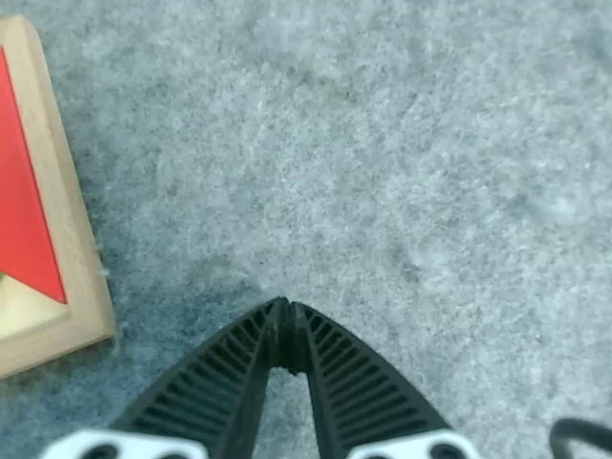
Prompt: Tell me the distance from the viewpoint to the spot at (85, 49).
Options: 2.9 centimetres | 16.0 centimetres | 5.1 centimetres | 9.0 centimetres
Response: 16.0 centimetres

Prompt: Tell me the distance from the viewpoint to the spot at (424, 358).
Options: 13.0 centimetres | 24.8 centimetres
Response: 13.0 centimetres

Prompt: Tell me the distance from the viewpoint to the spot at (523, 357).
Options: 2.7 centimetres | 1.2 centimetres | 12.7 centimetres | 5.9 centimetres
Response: 12.7 centimetres

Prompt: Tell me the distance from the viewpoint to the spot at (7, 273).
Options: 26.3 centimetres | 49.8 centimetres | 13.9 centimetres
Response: 13.9 centimetres

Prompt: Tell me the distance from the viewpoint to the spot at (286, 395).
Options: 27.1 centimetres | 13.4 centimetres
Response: 13.4 centimetres

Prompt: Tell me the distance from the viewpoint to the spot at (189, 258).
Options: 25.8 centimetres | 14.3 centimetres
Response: 14.3 centimetres

